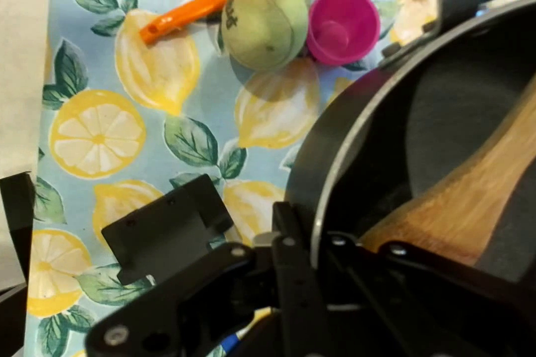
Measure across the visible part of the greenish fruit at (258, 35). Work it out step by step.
True size ~ 6.3 cm
Edge pixels: (222, 35), (306, 35)
Size in the image = 306 - 222 = 84 px
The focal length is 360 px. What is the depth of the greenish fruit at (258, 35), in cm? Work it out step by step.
Distance = focal length * true size / size in the image = 360 * 6.3 / 84 = 27.0 cm
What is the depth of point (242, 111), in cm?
31.7
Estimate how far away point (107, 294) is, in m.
0.314
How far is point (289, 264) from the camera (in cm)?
10.7
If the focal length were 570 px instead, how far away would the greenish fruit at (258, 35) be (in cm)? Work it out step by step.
Distance = focal length * true size / size in the image = 570 * 6.3 / 84 = 42.8 cm
